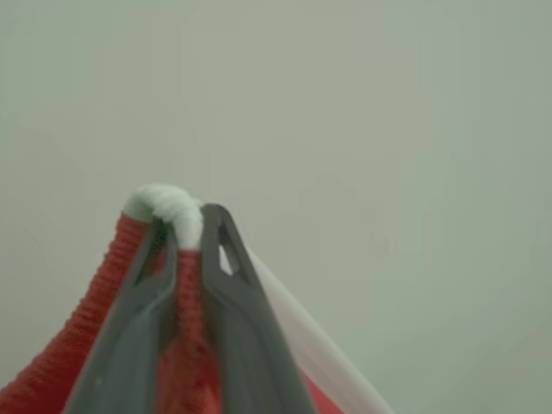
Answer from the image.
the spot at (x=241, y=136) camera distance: 15.3 in
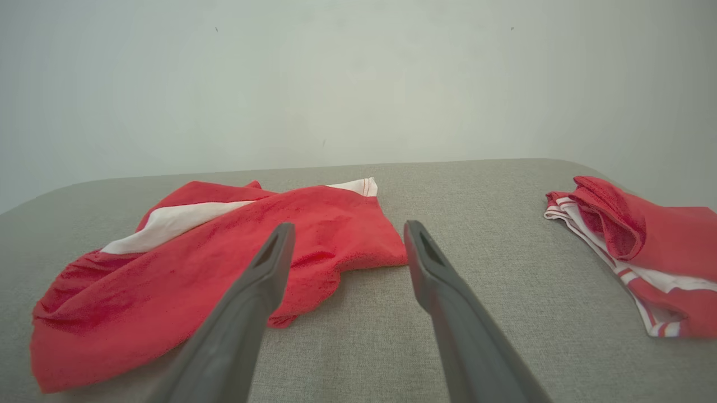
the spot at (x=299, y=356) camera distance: 7.5 in
